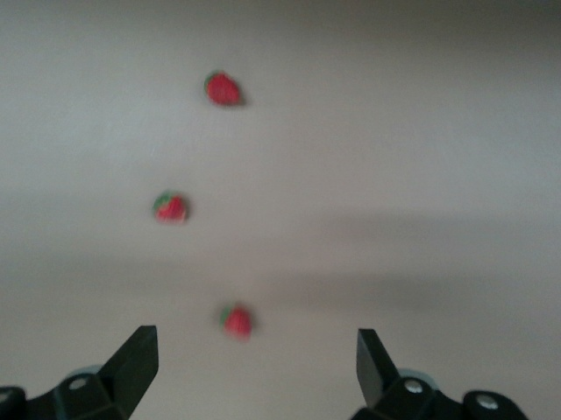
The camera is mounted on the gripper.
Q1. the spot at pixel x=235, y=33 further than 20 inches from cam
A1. nope

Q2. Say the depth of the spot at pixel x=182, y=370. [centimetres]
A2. 41 centimetres

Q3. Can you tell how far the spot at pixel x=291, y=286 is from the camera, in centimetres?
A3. 39 centimetres

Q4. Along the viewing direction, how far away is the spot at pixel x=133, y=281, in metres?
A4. 0.39 metres

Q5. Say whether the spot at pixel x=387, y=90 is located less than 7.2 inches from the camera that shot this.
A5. nope

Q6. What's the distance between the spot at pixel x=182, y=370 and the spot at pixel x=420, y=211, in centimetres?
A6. 34 centimetres

